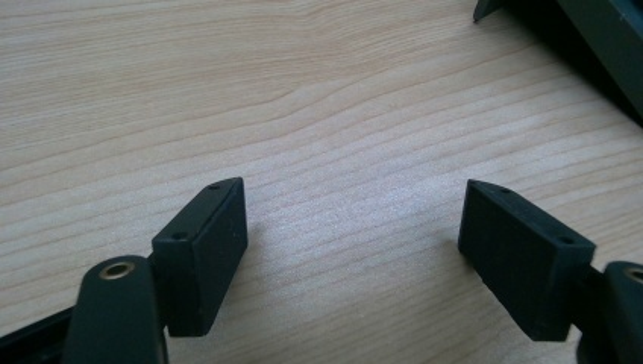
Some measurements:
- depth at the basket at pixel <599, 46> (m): 0.13
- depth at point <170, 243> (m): 0.06
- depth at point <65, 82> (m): 0.14
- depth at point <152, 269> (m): 0.06
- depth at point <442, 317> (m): 0.10
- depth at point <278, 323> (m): 0.10
